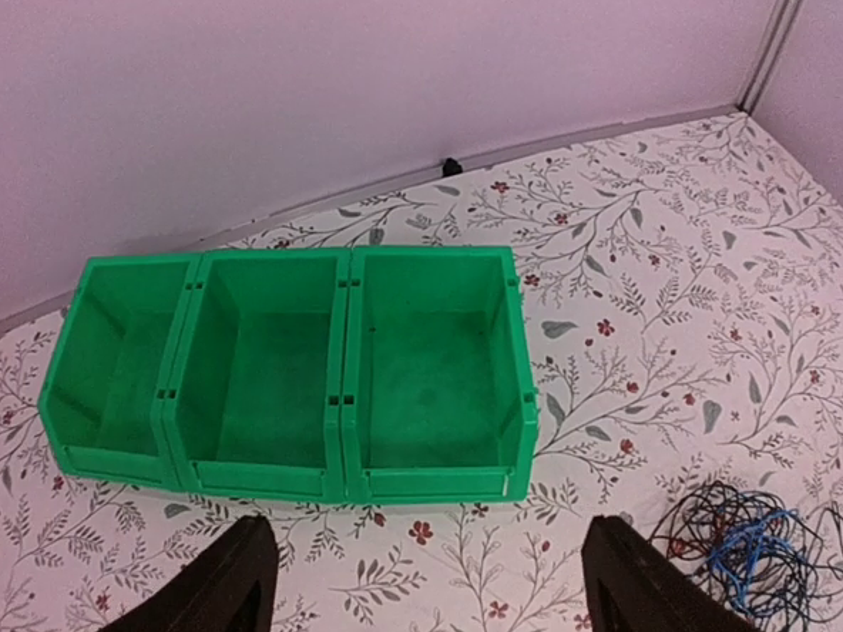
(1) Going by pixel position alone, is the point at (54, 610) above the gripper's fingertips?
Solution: No.
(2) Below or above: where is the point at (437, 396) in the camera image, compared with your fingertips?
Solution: Above.
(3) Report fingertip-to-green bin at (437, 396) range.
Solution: 28.3 centimeters.
